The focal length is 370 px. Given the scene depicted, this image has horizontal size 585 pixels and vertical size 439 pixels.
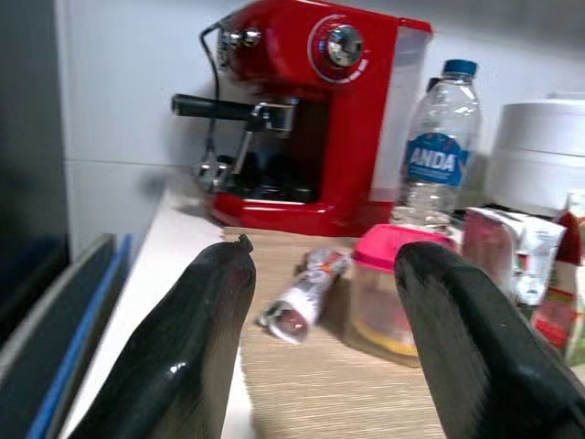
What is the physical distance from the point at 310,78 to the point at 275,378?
1.104 feet

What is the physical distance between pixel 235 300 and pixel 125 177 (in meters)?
0.60

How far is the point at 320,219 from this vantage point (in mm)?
473

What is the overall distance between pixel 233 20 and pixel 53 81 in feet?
0.81

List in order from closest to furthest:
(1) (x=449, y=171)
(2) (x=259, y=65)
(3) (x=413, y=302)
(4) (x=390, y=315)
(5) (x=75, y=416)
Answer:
1. (3) (x=413, y=302)
2. (5) (x=75, y=416)
3. (4) (x=390, y=315)
4. (1) (x=449, y=171)
5. (2) (x=259, y=65)

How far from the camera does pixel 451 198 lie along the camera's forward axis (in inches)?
14.25

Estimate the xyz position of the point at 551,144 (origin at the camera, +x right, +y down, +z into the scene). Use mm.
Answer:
(381, -111, 549)

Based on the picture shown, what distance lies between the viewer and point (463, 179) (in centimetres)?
36.1

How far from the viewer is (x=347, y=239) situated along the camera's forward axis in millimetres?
482

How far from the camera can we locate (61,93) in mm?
562

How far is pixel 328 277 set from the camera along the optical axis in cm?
29.7

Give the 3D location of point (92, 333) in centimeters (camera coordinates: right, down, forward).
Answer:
(-20.3, 11.4, 37.1)

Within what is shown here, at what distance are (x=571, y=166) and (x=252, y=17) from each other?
493mm

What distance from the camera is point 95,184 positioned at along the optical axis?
0.61 meters

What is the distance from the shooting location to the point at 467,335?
2.49 inches

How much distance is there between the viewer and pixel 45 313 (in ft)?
1.25

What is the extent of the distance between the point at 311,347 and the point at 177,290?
0.604ft

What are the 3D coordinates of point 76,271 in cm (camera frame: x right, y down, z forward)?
(-28.6, 6.7, 48.3)

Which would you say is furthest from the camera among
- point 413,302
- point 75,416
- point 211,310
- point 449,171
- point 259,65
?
point 259,65

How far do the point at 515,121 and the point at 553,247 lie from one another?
44.9cm

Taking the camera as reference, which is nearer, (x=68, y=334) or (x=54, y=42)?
(x=68, y=334)

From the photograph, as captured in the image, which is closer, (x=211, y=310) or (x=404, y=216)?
(x=211, y=310)

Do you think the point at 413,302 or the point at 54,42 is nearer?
the point at 413,302
